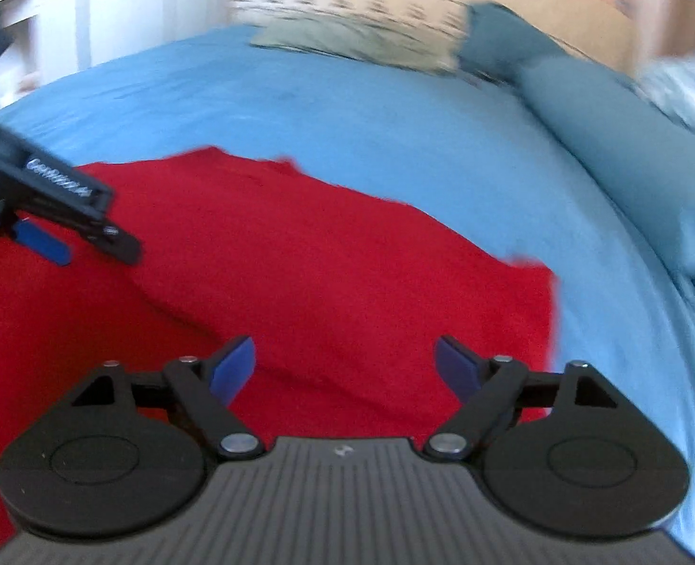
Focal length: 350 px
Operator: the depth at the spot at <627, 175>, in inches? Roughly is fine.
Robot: 14 inches.
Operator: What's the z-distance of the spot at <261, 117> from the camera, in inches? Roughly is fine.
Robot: 15 inches.
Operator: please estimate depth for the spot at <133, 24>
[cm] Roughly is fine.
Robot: 88 centimeters.
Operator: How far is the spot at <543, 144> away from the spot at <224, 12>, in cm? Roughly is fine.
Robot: 149 centimeters.
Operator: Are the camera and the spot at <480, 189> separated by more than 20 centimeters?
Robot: Yes.
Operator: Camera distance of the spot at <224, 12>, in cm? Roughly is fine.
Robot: 118 centimeters.
